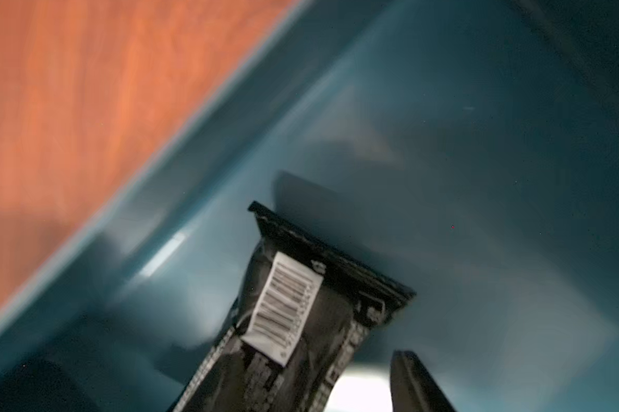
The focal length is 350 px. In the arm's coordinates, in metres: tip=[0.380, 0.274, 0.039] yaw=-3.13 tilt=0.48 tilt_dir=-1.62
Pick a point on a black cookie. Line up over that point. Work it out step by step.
Black cookie: pixel (287, 328)
Where the gripper would land: (326, 377)
Offset right in the picture ~ -0.011 m
Offset up in the picture ~ 0.012 m
Picture right, in the arm's axes = (cos(yaw), sin(yaw)) = (cos(-3.13), sin(-3.13)) = (-1.000, -0.012)
Picture up, in the arm's axes = (-sin(yaw), cos(yaw)) = (0.012, -1.000)
Move = offset right * picture right + offset up * picture up = -0.011 * (-1.000, -0.012) + 0.012 * (0.012, -1.000) = (0.011, -0.012) m
Target = tip + move = (0.380, 0.274) + (0.011, -0.012) = (0.391, 0.262) m
Distance to move = sqrt(0.011**2 + (-0.012)**2) = 0.016 m
Lined up already (within 0.02 m)? 0.016 < 0.02, so yes
